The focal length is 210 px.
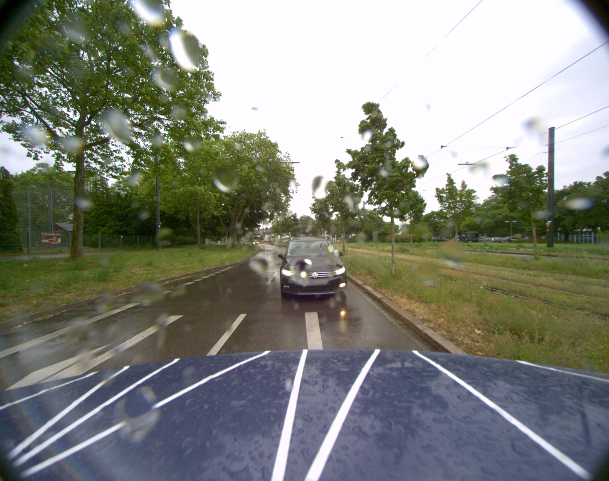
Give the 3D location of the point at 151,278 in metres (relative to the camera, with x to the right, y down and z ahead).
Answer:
(-6.10, 1.40, 8.48)

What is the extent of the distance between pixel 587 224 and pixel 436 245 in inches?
760

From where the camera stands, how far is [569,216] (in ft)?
99.0

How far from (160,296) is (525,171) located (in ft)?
60.8

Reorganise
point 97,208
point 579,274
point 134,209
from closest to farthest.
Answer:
point 579,274 → point 97,208 → point 134,209

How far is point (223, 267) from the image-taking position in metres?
13.0

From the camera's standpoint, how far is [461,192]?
56.0 ft

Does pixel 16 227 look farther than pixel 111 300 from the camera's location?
Yes

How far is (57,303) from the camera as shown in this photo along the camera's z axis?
5615 mm

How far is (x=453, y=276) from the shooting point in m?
8.51

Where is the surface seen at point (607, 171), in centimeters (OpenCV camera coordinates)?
(3742, -888, 2652)

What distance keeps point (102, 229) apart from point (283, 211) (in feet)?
68.0

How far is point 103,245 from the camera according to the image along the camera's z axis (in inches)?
794

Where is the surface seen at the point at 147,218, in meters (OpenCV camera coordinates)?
(-18.88, -2.93, 25.46)

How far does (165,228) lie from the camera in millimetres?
28819

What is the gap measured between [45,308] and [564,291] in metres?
13.6

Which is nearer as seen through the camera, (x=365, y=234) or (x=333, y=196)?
(x=333, y=196)

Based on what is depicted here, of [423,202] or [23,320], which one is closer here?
[23,320]

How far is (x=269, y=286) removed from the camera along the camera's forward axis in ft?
25.5

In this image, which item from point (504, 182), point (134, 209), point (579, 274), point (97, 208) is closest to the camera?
point (579, 274)

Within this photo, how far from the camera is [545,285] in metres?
6.62

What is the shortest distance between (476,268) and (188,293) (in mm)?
12847

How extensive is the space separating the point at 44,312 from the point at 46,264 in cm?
654
